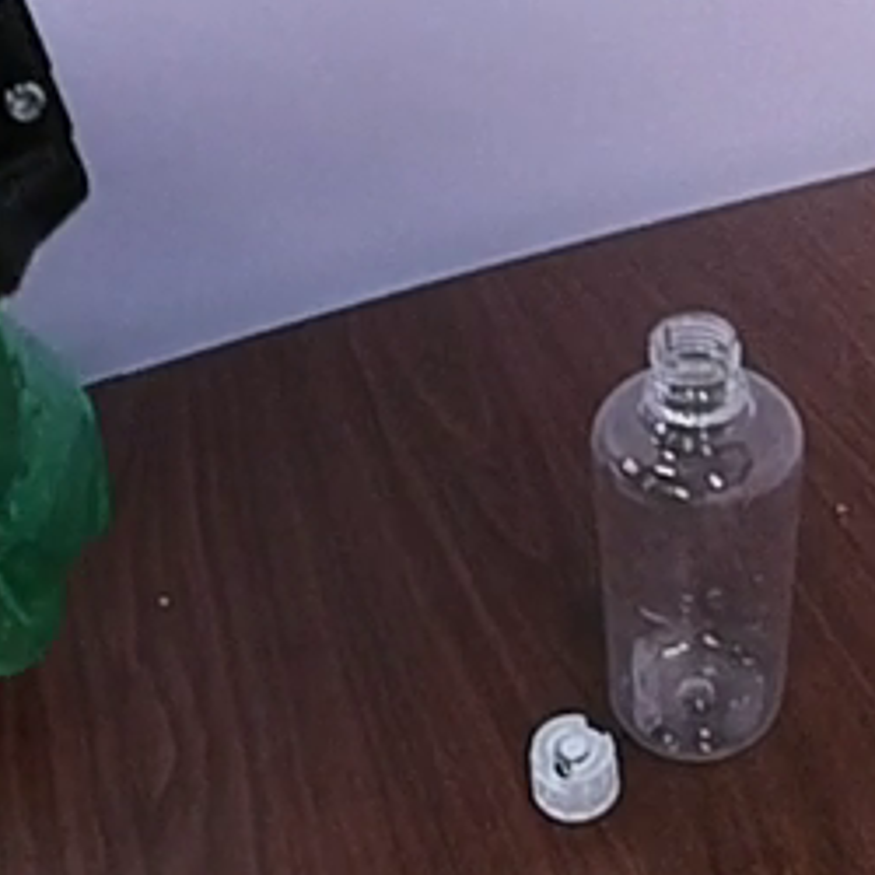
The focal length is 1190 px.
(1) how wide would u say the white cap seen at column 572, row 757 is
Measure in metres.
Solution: Maybe 0.032 m.
